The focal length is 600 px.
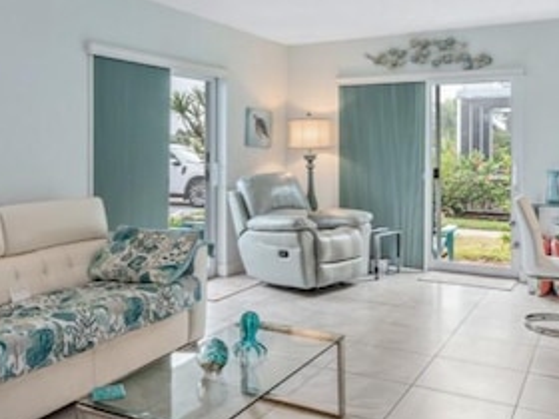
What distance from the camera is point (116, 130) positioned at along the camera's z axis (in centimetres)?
438

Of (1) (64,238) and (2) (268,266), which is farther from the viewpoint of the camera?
(2) (268,266)

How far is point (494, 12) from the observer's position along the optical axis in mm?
5081

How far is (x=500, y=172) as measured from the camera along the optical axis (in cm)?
587

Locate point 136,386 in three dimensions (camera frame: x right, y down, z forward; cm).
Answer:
(-56, 67, 238)

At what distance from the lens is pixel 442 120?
6073mm

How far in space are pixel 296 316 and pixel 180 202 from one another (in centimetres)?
199

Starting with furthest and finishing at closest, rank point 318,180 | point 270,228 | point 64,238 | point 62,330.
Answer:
point 318,180, point 270,228, point 64,238, point 62,330

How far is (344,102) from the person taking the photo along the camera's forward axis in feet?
20.9

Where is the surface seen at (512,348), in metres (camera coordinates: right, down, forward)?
(1.44, 0.84, 3.88)

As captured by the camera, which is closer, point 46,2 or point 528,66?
point 46,2

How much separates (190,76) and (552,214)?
136 inches

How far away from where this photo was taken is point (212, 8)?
4864 mm

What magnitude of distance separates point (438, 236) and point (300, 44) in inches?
100

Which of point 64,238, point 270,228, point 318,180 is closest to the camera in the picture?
point 64,238

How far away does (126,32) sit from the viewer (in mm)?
4361

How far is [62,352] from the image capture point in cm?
273

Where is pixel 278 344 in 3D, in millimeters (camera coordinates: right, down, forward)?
(-9, 645, 3017)

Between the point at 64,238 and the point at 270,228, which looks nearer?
the point at 64,238

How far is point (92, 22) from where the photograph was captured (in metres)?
4.05

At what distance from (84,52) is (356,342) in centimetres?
267

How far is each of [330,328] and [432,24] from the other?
3.09 metres

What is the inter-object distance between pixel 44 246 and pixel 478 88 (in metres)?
4.34
